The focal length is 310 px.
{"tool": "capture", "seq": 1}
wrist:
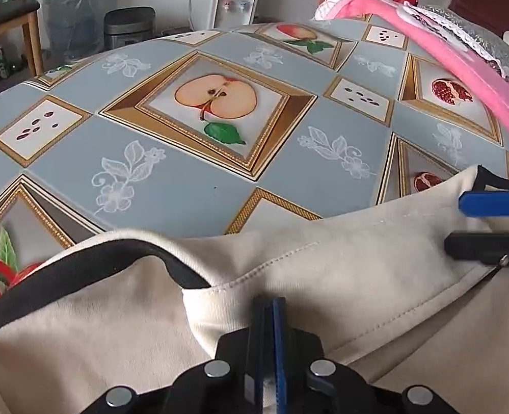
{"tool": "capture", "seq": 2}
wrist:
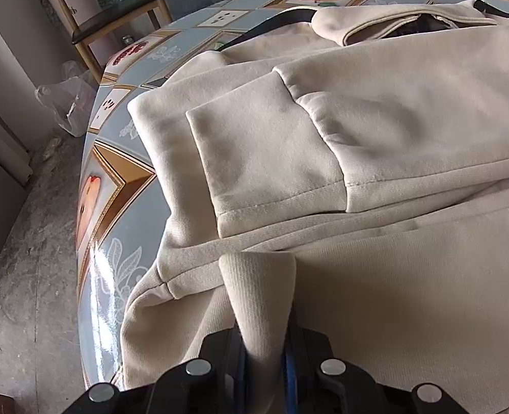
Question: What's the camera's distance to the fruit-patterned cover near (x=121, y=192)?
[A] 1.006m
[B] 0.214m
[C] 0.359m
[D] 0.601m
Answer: B

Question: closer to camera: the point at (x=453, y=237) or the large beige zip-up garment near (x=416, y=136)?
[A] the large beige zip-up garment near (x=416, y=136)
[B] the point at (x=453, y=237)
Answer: B

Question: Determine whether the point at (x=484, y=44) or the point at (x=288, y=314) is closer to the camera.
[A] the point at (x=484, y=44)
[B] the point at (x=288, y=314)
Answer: B

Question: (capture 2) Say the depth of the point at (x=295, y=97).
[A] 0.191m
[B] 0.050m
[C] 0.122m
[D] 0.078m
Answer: A

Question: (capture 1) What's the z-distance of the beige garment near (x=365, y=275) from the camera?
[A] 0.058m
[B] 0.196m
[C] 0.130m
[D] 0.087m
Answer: C

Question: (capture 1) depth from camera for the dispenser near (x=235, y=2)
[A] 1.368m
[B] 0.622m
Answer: A

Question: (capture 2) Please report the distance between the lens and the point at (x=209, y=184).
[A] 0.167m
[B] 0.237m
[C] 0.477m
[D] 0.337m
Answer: A

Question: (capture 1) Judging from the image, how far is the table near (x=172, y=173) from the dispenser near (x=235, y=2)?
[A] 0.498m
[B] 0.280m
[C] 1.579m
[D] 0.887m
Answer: C

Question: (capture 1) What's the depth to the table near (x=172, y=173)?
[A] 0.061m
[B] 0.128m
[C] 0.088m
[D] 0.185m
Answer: D

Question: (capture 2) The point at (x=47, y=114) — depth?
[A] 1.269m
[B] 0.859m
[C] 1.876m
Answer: A

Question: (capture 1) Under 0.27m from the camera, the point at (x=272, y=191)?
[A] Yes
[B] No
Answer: A

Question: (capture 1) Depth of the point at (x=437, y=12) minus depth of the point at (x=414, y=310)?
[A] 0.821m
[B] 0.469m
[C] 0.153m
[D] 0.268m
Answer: B

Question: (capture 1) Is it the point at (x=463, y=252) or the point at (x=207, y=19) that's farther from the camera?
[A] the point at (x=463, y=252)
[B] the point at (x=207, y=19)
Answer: B

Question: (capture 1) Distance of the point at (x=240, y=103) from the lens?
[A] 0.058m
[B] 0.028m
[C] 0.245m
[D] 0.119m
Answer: C

